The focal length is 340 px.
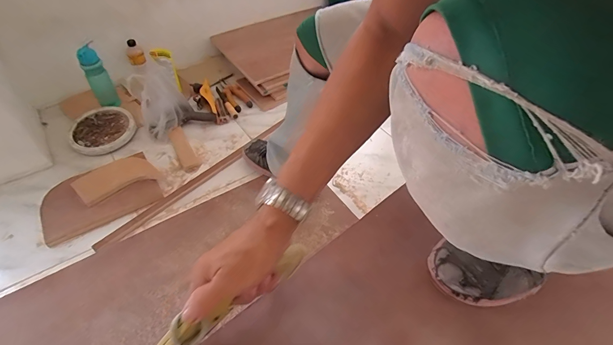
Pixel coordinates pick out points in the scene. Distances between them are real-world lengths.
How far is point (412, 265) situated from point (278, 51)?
3.547 ft

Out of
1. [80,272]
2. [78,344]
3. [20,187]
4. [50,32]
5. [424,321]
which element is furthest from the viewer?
[50,32]

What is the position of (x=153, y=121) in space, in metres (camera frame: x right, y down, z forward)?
(-0.495, -0.163, 1.062)

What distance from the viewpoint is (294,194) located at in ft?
1.17

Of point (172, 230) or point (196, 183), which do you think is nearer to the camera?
point (172, 230)

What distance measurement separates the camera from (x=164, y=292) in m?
0.75

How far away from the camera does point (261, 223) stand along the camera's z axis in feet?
1.14

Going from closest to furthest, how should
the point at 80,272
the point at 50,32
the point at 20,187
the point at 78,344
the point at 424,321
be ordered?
the point at 424,321
the point at 78,344
the point at 80,272
the point at 20,187
the point at 50,32

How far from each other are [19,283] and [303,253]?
73.7 cm

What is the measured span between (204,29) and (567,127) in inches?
60.39

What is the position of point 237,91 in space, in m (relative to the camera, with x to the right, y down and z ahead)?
(-0.268, -0.310, 1.277)

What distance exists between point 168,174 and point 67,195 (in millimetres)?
264

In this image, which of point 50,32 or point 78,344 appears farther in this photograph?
point 50,32

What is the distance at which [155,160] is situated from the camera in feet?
3.36

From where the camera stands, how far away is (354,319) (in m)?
0.42

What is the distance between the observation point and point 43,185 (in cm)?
94.7

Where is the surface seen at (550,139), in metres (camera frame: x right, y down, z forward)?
(0.099, -0.013, 0.142)

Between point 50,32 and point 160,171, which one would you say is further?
point 50,32

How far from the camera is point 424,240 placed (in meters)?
0.50

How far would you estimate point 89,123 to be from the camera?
1.07 meters

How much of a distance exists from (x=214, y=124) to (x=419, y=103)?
3.425ft

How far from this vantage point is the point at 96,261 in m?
0.78

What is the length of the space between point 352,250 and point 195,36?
1.28 meters
